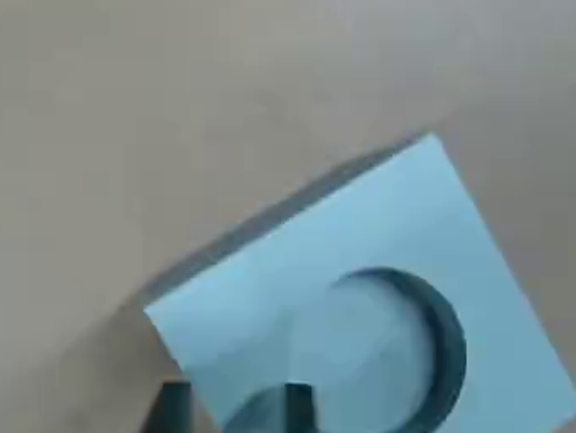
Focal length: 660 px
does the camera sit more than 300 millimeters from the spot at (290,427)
No.
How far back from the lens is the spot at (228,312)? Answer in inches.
Roughly 6.4 inches from the viewpoint.
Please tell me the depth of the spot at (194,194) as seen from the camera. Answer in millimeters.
Somewhere near 239 millimeters.
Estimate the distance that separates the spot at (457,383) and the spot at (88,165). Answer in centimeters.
My estimate is 14.4 centimeters.
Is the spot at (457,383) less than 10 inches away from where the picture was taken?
Yes.
